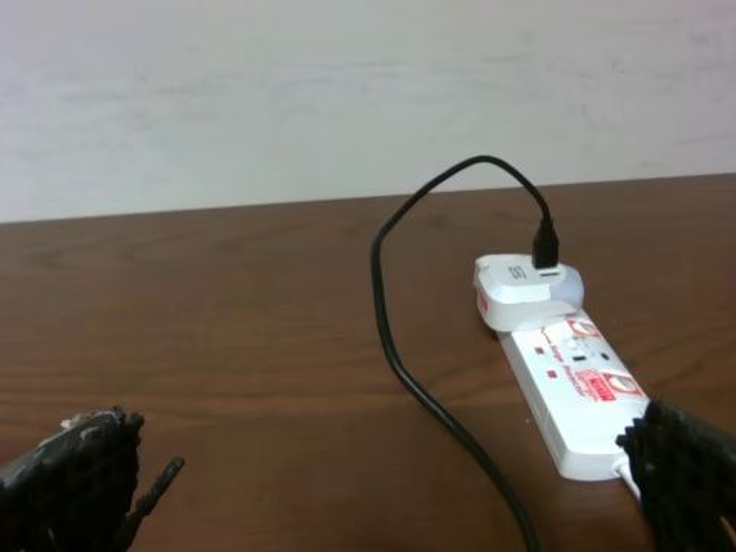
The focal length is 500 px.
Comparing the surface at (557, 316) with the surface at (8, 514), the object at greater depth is the surface at (557, 316).
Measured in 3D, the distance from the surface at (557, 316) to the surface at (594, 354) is four centimetres.
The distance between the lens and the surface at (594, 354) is thirty-two centimetres.
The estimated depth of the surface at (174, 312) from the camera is forty-four centimetres.
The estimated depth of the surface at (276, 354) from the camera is thirty-eight centimetres.
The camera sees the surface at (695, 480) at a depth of seven centimetres.
